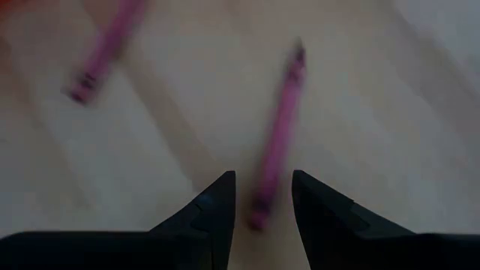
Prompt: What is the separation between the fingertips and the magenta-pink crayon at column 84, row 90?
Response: about 10.3 cm

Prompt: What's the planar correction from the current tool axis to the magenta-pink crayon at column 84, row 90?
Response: left: 9.3 cm; up: 3.4 cm

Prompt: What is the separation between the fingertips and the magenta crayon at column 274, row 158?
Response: about 1.0 cm

